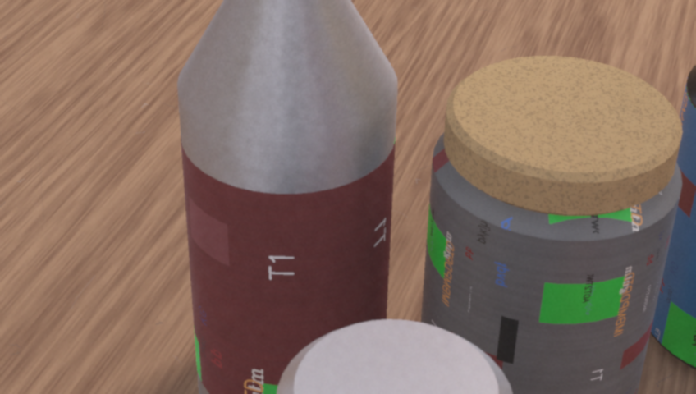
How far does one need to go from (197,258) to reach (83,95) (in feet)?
0.817

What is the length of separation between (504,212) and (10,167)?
29.7cm

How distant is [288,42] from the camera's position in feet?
1.164

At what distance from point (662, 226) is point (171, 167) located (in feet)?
0.906

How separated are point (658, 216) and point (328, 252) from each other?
10.0cm

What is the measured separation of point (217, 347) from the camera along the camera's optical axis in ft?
1.368

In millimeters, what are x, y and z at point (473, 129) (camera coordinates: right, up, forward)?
(37, 20, 360)

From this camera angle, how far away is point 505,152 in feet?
1.151

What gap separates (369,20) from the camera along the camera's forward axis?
0.699 m

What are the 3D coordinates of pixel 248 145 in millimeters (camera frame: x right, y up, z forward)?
(-29, 15, 361)

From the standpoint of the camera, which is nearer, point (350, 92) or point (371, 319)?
point (350, 92)

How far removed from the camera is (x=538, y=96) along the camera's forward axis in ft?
1.234

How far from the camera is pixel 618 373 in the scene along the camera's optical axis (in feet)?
1.281

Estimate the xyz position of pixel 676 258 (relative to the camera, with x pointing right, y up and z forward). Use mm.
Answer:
(120, -23, 455)

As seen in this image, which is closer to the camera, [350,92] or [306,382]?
[306,382]

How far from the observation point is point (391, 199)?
1.322ft

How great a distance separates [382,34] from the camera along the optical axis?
0.686 meters

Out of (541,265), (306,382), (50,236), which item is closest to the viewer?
(306,382)

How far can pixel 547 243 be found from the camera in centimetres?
35.2

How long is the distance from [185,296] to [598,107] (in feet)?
0.666

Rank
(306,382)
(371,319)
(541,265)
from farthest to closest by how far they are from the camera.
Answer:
(371,319) → (541,265) → (306,382)
